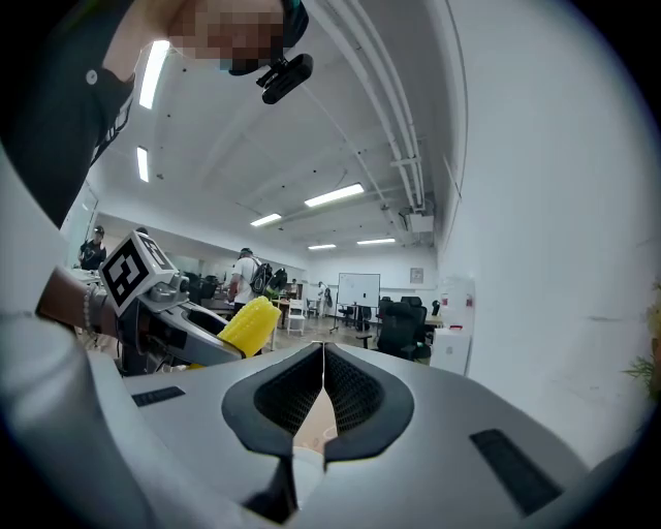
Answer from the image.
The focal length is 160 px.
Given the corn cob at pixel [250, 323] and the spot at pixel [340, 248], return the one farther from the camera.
spot at pixel [340, 248]
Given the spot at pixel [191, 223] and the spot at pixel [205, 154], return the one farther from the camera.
spot at pixel [191, 223]
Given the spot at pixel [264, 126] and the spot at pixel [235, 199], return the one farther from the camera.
spot at pixel [235, 199]
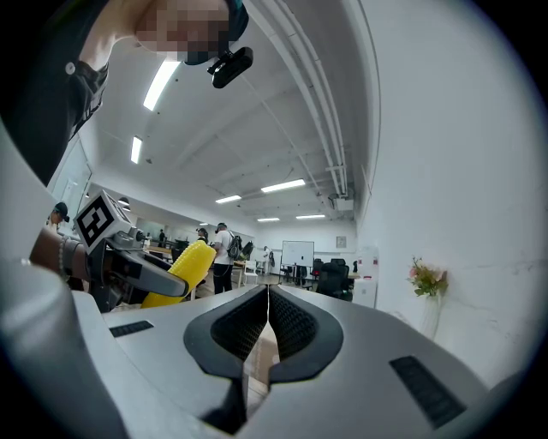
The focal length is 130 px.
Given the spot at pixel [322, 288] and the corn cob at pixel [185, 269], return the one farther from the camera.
spot at pixel [322, 288]
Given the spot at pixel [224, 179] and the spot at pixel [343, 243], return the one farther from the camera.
spot at pixel [343, 243]
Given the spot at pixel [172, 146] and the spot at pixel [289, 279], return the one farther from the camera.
spot at pixel [289, 279]
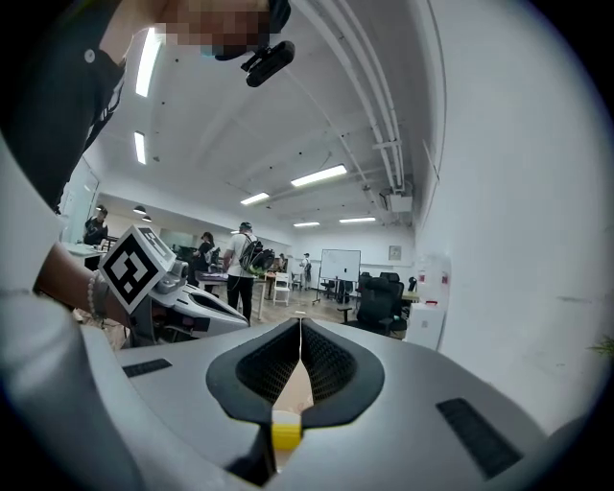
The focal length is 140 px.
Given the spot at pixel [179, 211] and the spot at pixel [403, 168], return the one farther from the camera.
spot at pixel [179, 211]
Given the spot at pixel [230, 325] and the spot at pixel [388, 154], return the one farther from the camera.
spot at pixel [388, 154]
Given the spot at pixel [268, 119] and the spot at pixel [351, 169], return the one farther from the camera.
spot at pixel [351, 169]
